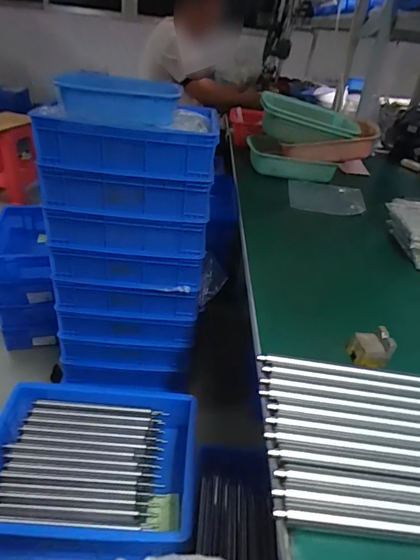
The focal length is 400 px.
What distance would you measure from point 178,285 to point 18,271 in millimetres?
613

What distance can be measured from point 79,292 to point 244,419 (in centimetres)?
70.9

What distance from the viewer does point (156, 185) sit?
2.966 ft

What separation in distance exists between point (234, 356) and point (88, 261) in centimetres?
100.7

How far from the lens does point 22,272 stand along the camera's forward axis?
4.320 ft

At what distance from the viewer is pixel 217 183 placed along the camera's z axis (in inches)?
56.42

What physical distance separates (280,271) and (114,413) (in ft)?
1.81

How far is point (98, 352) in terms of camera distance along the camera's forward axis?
118.7 cm

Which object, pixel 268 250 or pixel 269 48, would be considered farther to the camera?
pixel 269 48

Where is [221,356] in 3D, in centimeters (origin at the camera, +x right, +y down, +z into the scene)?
(5.2, 35.7, 184.7)

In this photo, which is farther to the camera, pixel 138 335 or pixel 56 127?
pixel 138 335

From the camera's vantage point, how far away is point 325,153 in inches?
45.19

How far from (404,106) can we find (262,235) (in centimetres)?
95.5

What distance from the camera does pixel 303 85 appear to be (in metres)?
2.33

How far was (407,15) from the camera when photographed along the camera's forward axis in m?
1.11

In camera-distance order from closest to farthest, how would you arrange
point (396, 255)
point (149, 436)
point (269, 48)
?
point (149, 436) → point (396, 255) → point (269, 48)

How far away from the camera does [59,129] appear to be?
0.83 metres

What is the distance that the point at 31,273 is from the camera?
131.6cm

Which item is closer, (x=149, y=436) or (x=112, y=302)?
(x=149, y=436)

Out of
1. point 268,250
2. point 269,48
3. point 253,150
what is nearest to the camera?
point 268,250

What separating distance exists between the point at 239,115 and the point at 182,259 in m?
0.59

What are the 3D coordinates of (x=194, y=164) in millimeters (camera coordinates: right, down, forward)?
(-35, -256, 880)

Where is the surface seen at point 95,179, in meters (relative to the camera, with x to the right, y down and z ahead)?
(-0.260, -0.228, 0.899)
